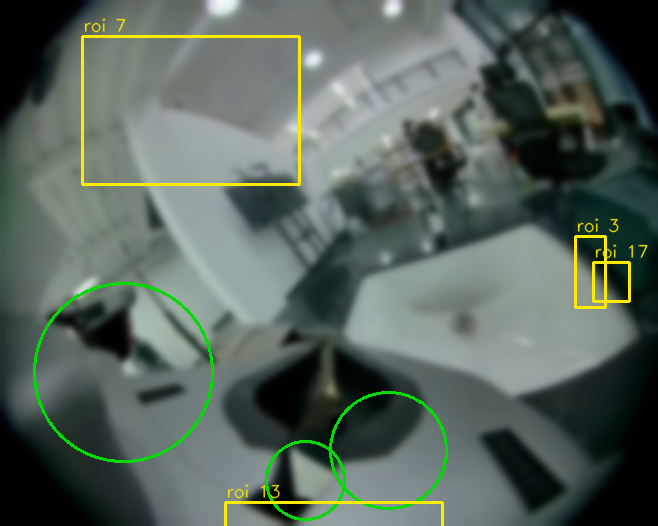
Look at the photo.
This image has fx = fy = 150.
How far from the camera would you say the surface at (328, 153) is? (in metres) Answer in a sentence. It's roughly 4.85 m from the lens.
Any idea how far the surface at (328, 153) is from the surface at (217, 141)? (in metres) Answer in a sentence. I'd say 4.27 m.
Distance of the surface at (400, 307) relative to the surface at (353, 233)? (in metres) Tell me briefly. Just about 2.47 m.
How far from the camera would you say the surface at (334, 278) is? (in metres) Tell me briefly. 0.49 m or so.
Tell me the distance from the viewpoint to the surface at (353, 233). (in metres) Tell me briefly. Close to 2.75 m.
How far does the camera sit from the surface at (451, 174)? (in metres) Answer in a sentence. It's roughly 1.74 m from the lens.
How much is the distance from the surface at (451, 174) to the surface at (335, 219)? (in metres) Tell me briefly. 2.18 m
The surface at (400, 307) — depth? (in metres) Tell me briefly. 0.39 m from the camera.
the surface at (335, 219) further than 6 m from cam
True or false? False.
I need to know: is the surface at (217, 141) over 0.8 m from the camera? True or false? True.
